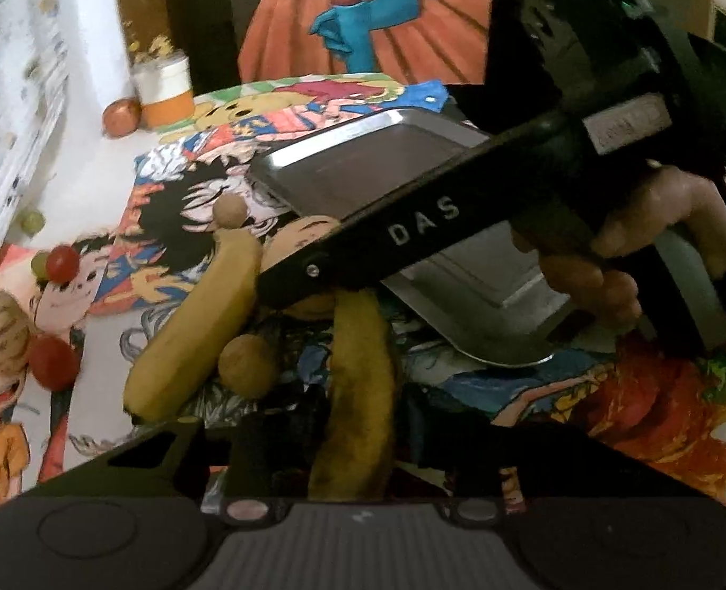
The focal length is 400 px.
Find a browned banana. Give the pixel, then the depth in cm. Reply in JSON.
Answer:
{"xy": [359, 389], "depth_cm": 13.2}

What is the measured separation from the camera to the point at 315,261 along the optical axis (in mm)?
138

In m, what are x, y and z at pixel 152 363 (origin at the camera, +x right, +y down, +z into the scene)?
(-0.090, 0.029, 0.150)

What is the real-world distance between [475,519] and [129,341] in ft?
0.67

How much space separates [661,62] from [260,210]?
0.901 ft

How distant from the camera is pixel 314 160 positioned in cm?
34.8

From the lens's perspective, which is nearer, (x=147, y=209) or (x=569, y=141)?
(x=569, y=141)

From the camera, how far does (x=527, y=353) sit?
0.17 m

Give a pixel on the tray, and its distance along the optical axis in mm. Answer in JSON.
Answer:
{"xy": [359, 166], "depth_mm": 331}

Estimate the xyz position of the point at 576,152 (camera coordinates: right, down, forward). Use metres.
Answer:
(0.062, -0.042, 0.097)

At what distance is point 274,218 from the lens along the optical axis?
11.19 inches

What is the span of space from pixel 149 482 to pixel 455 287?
0.19 m

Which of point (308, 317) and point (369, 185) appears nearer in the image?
point (308, 317)

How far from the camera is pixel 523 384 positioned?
16.9 cm

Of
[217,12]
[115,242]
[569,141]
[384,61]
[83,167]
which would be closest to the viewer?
[569,141]

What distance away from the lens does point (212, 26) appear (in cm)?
63.6

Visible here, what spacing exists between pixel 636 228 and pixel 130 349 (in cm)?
24.4

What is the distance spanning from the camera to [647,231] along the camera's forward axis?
4.45 inches

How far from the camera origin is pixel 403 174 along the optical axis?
316 mm

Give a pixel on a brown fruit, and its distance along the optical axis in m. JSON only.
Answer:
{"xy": [248, 365], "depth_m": 0.159}
